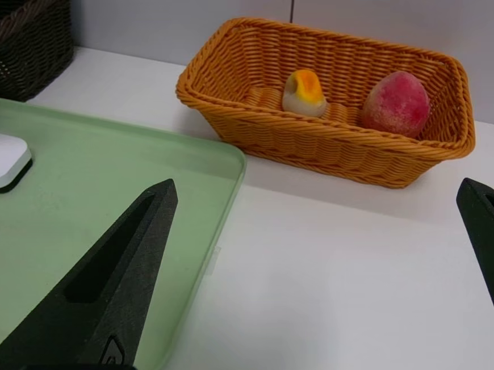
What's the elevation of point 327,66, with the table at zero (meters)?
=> 0.051 m
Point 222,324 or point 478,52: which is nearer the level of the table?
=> point 222,324
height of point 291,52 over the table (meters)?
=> 0.059 m
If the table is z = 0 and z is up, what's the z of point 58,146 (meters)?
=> 0.000 m
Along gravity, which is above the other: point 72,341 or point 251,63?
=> point 72,341
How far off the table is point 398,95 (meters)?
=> 0.078 m
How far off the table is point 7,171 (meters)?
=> 0.027 m
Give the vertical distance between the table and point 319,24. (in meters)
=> 0.092 m
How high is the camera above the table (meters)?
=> 0.292 m
